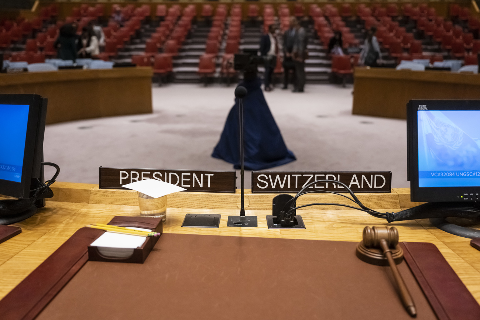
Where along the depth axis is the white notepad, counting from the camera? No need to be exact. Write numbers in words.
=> one hundred fifty-one centimetres
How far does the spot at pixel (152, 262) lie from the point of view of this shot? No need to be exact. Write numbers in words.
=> one hundred forty-eight centimetres
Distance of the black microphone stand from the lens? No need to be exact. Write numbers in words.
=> one hundred seventy-three centimetres
